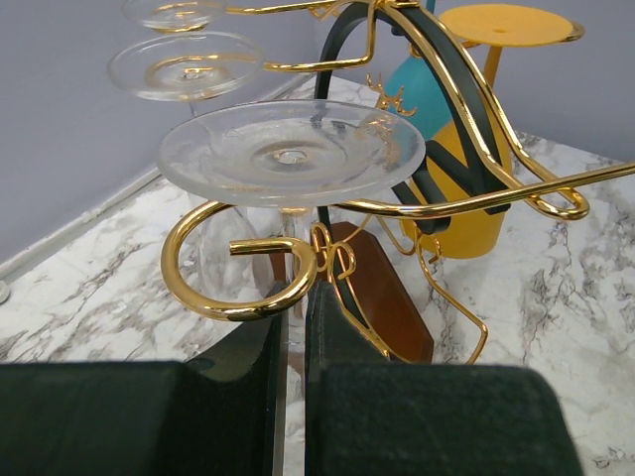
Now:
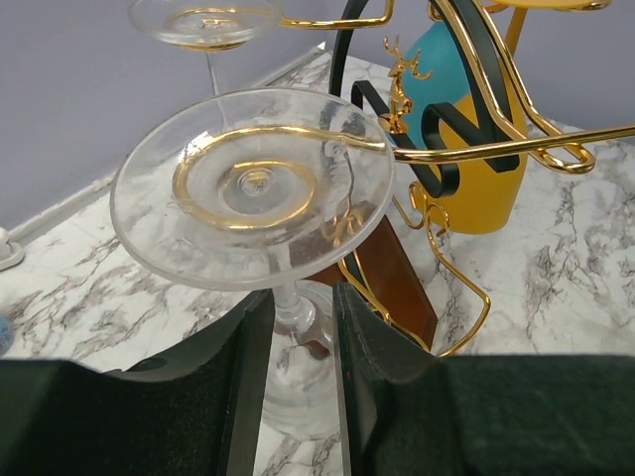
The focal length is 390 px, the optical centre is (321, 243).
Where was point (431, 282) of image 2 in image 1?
[424, 310]
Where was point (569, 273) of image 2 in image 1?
[564, 297]
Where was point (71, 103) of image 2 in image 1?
[58, 137]
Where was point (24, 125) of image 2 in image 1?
[10, 161]
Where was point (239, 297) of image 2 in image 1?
[229, 332]
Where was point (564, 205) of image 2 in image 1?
[557, 227]
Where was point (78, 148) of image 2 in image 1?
[66, 181]
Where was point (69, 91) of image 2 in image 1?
[56, 126]
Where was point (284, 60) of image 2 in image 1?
[274, 84]
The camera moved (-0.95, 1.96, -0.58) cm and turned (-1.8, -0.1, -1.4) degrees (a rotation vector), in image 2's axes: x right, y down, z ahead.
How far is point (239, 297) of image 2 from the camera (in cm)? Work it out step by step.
In image 1: (229, 332)
Lens distortion: small
Corrected for the turn = (229, 332) rotated by (1.8, 0.1, 1.4) degrees = (228, 317)
Disparity in y = 317 - 297 = 20 px
Pixels from centre = 317 - 243 = 74 px
Depth = (focal length * move down - pixels from centre * move ahead) / disparity = (390 * 1.96 - 74 * (-0.58)) / 20 = (764.4 - (-42.92)) / 20 = 807.32 / 20 = 40.4 cm
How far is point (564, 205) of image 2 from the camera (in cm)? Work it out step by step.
In image 1: (557, 227)
Lens distortion: small
Corrected for the turn = (557, 227) rotated by (1.8, 0.1, 1.4) degrees = (559, 220)
Disparity in y = 220 - 205 = 15 px
Pixels from centre = 220 - 243 = -23 px
Depth = (focal length * move down - pixels from centre * move ahead) / disparity = (390 * 1.96 - (-23) * (-0.58)) / 15 = (764.4 - 13.34) / 15 = 751.06 / 15 = 50.1 cm
